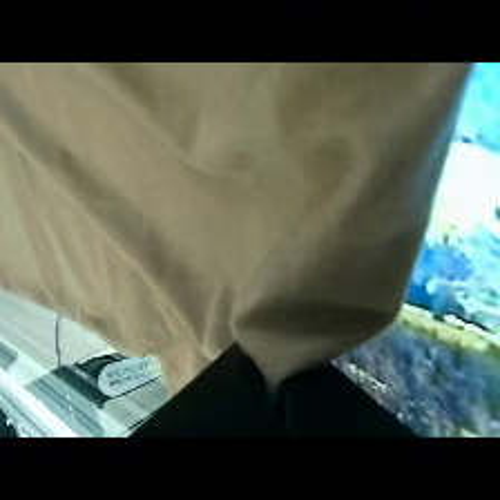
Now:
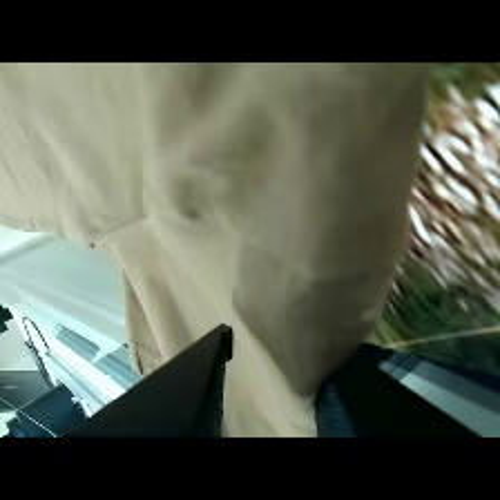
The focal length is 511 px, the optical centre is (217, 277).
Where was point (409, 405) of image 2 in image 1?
on the gripper
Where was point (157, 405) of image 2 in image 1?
on the gripper
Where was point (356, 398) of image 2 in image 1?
on the gripper
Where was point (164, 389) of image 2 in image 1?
on the gripper
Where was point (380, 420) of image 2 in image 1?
on the gripper
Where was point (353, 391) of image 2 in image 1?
on the gripper
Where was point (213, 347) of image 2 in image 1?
on the gripper
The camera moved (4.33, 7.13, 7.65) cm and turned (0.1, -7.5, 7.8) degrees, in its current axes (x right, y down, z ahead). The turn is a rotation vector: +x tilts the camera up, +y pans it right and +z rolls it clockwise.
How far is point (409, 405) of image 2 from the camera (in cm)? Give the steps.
Same point in image 1: it moves with the camera, so can't triangulate
Estimated depth ≈ 11.2 cm
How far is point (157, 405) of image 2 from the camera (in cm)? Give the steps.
Same point in image 1: it moves with the camera, so can't triangulate
Estimated depth ≈ 10.5 cm
